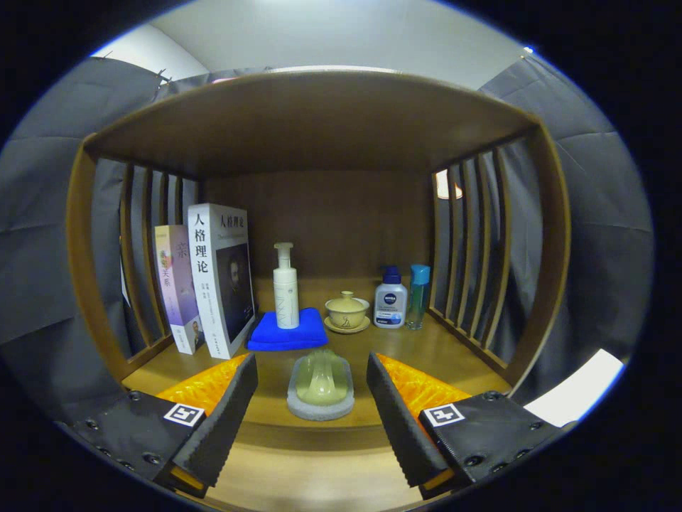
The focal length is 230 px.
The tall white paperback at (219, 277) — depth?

Along the camera's viewing axis, the tall white paperback at (219, 277) is 29.4 cm out.

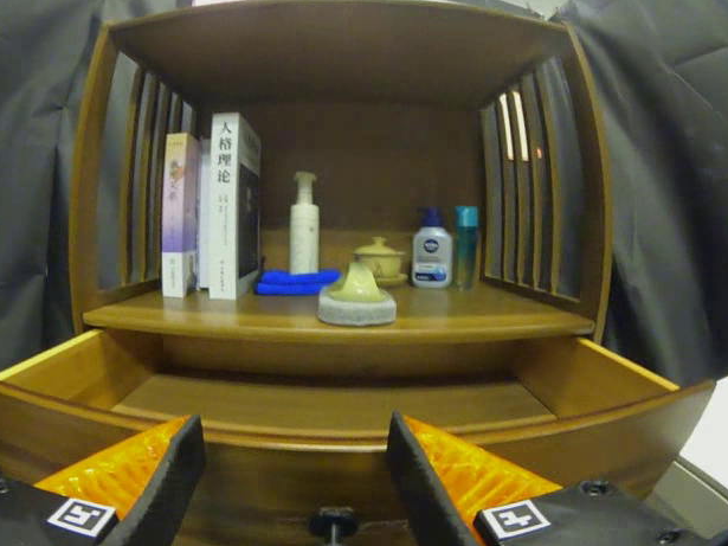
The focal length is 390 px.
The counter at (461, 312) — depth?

Along the camera's viewing axis, the counter at (461, 312) is 41.8 cm out.

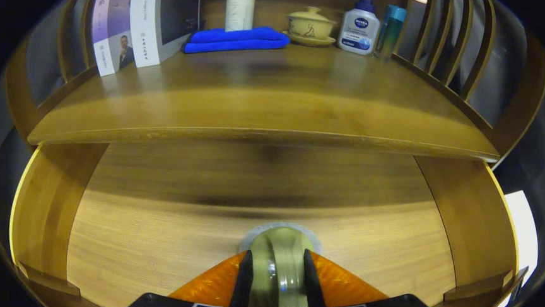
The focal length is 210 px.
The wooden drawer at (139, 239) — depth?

Along the camera's viewing axis, the wooden drawer at (139, 239) is 15.6 cm out.

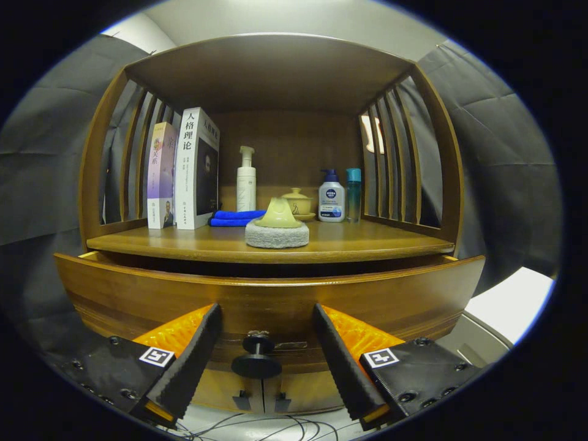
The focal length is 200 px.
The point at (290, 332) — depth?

Along the camera's viewing axis, the point at (290, 332) is 14.0 cm out.

